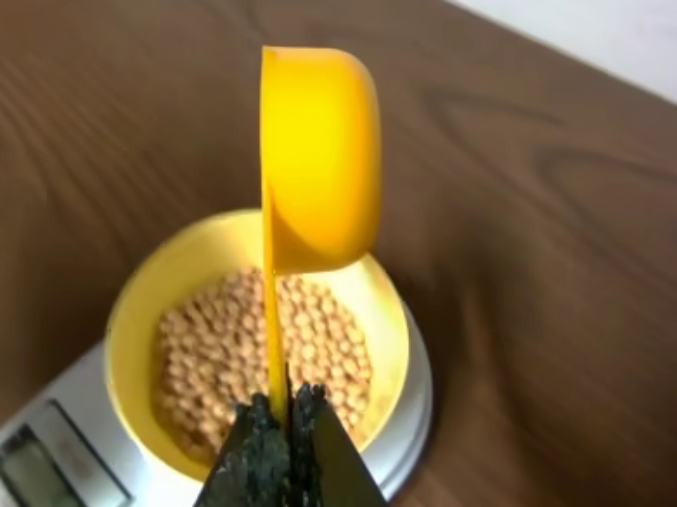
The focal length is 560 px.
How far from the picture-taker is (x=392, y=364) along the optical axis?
236 millimetres

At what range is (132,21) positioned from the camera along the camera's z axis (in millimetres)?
457

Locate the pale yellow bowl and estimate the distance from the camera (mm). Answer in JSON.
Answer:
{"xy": [123, 331], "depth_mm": 219}

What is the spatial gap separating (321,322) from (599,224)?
0.653 ft

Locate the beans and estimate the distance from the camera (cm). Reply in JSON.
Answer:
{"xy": [215, 348], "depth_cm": 24.7}

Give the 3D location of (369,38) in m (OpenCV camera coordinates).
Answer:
(0.023, -0.170, 0.449)

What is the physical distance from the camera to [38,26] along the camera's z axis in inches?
17.80

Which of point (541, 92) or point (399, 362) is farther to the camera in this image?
point (541, 92)

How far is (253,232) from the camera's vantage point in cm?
25.3

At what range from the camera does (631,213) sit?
364 mm

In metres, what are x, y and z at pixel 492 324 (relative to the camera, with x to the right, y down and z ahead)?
(0.083, 0.039, 0.320)

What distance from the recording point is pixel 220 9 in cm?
46.8

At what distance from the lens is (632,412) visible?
0.30 m

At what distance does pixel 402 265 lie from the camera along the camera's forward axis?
33.8cm

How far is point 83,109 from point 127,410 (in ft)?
0.92

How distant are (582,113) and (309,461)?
1.305ft

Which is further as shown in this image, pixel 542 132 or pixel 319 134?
pixel 542 132

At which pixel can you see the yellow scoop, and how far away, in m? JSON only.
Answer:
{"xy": [317, 160], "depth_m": 0.116}

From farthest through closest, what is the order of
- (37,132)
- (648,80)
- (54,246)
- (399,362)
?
(648,80)
(37,132)
(54,246)
(399,362)

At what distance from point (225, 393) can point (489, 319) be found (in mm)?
157
